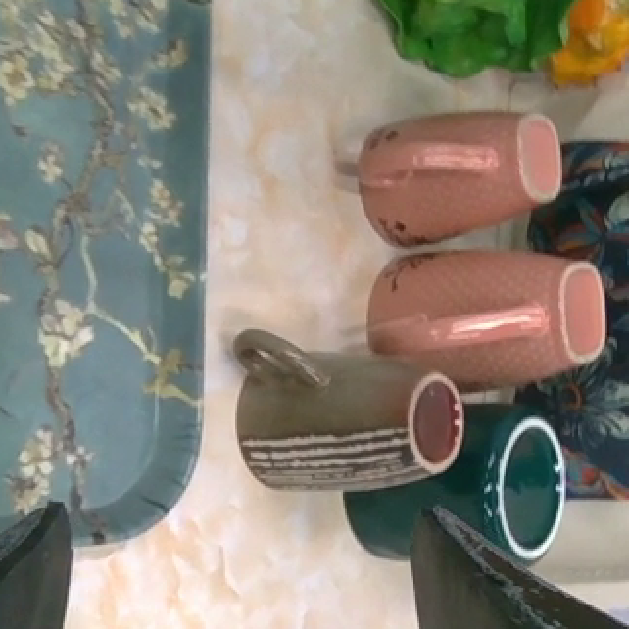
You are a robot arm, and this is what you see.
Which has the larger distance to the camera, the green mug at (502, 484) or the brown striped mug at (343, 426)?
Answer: the green mug
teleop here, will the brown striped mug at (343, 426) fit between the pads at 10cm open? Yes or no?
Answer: yes
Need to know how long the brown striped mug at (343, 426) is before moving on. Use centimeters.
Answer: 10.0cm
